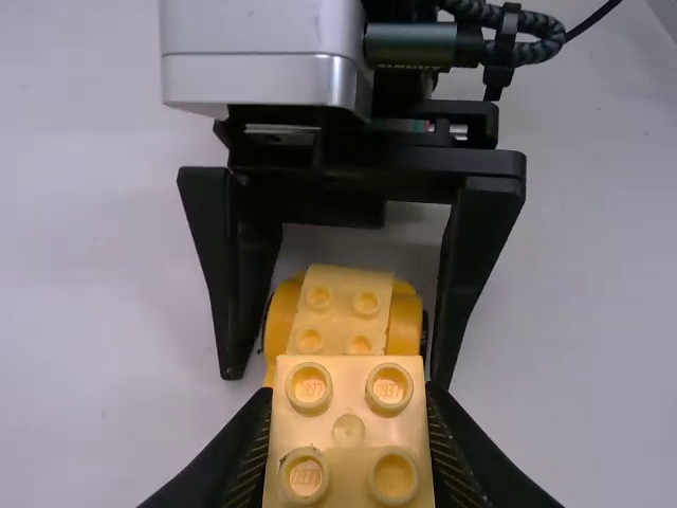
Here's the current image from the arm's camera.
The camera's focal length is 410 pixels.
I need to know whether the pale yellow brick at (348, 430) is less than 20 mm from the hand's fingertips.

yes

